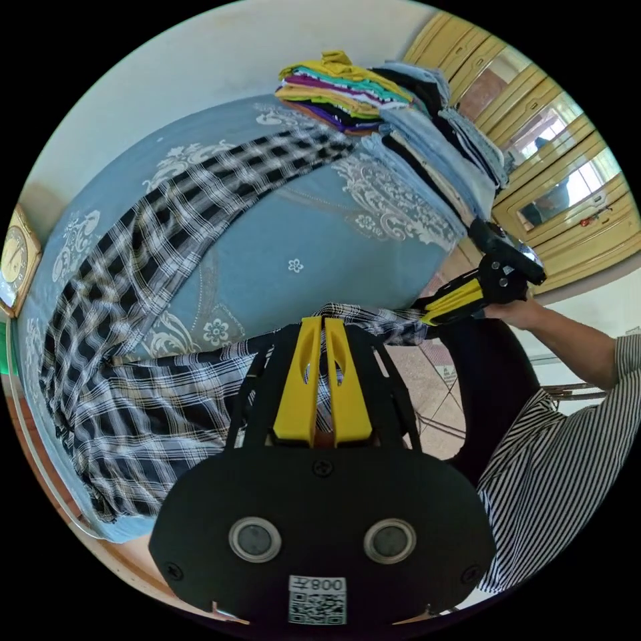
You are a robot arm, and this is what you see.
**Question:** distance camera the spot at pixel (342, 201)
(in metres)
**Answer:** approx. 0.322m

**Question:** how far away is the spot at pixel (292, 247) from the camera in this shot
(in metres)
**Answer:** approx. 0.281m

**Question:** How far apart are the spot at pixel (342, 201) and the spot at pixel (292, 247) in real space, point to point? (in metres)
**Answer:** approx. 0.153m

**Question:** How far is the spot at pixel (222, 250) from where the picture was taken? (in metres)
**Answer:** approx. 0.256m

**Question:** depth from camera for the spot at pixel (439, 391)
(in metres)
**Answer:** approx. 0.933m

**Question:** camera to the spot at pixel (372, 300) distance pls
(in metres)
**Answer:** approx. 0.297m

